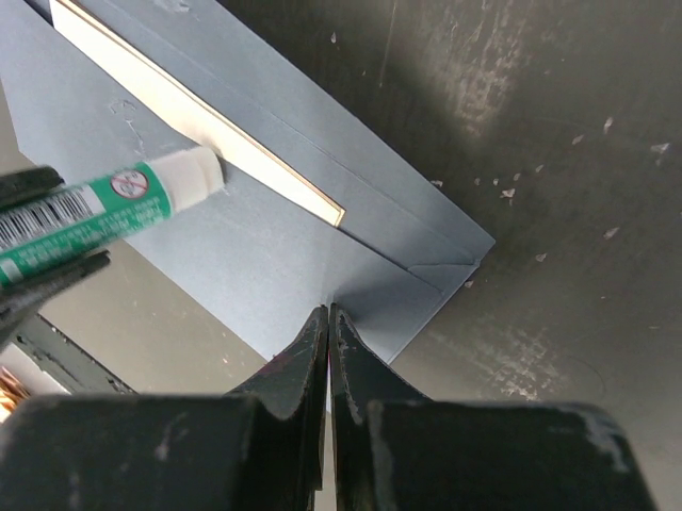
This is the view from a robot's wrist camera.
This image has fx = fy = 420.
**Question:** Depth reading at the point at (392, 308)? I need it in cm. No need to be exact.
**Answer:** 13 centimetres

**Question:** Depth reading at the point at (633, 320)? I need it in cm. No need to be exact.
**Answer:** 10 centimetres

**Question:** Depth reading at the point at (473, 227)? I need it in cm. No need to be exact.
**Answer:** 11 centimetres

